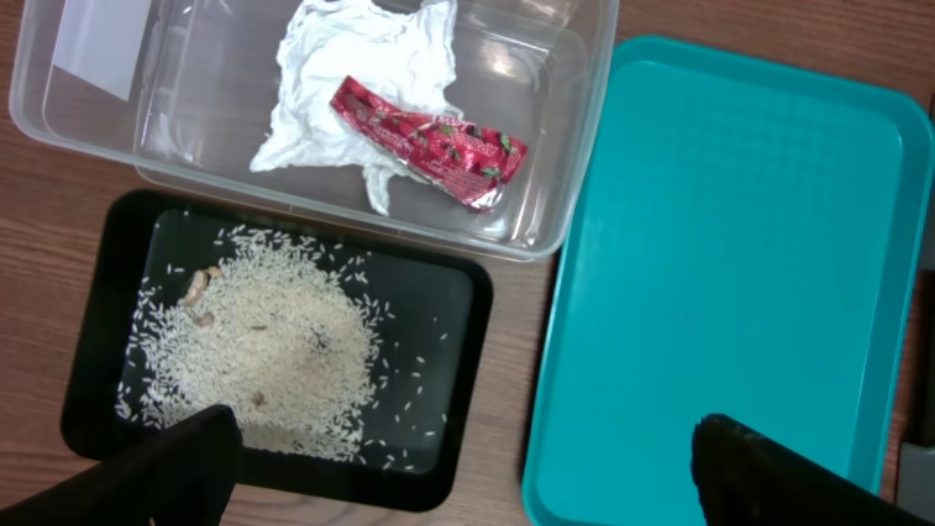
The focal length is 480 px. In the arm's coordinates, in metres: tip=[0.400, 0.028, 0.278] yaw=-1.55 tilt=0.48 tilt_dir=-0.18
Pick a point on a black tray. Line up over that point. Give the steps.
Black tray: pixel (436, 287)
Spot straight below the gripper: (429, 311)
Offset right in the image ~ 0.004 m
Offset up in the image ~ 0.020 m
Image right, in the arm's axes = (cos(yaw), sin(yaw)) = (cos(-1.55), sin(-1.55)) = (0.021, -1.000)
Image up, in the arm's axes = (-sin(yaw), cos(yaw)) = (1.000, 0.021)
Move = offset right * image right + offset up * image up = 0.004 * (0.021, -1.000) + 0.020 * (1.000, 0.021) = (0.020, -0.004) m
Target = tip + move = (0.400, 0.028) + (0.020, -0.004) = (0.420, 0.024) m
Length of the move = sqrt(0.020**2 + (-0.004)**2) = 0.02040 m
Lined up already (within 0.02 m)? 0.02040 >= 0.02, so no
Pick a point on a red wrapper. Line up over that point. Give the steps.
Red wrapper: pixel (469, 158)
Spot straight below the gripper: (429, 311)
Offset right in the image ~ 0.025 m
Offset up in the image ~ 0.112 m
Image right, in the arm's axes = (cos(yaw), sin(yaw)) = (cos(-1.55), sin(-1.55)) = (0.021, -1.000)
Image up, in the arm's axes = (-sin(yaw), cos(yaw)) = (1.000, 0.021)
Move = offset right * image right + offset up * image up = 0.025 * (0.021, -1.000) + 0.112 * (1.000, 0.021) = (0.113, -0.023) m
Target = tip + move = (0.400, 0.028) + (0.113, -0.023) = (0.513, 0.005) m
Length of the move = sqrt(0.113**2 + (-0.023)**2) = 0.115 m
Lined up already (within 0.02 m)? 0.115 >= 0.02, so no
